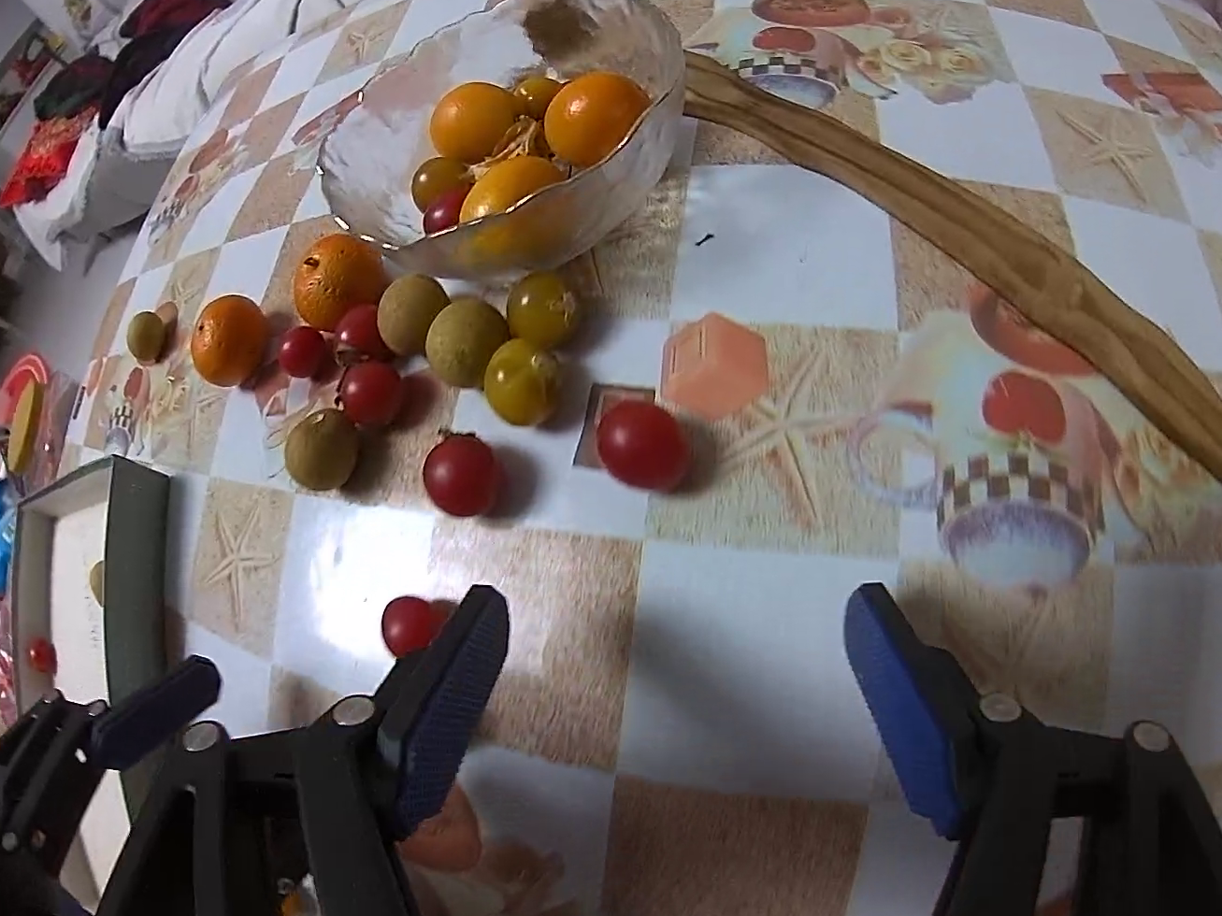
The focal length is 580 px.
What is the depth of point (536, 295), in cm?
15.4
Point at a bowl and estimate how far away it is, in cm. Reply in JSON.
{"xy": [567, 25], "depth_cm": 18.1}
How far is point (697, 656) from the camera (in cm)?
13.9
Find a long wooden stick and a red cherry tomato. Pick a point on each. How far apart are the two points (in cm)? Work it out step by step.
Long wooden stick: pixel (1040, 279), depth: about 14.0 cm
Red cherry tomato: pixel (639, 443), depth: about 13.8 cm
Gap across the image: about 12.6 cm
Depth gap = 14.0 - 13.8 = 0.2 cm
Straight-line distance = sqrt(gap across the image^2 + depth gap^2) = sqrt(12.6^2 + 0.2^2) = 12.6 cm
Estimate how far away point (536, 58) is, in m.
0.196
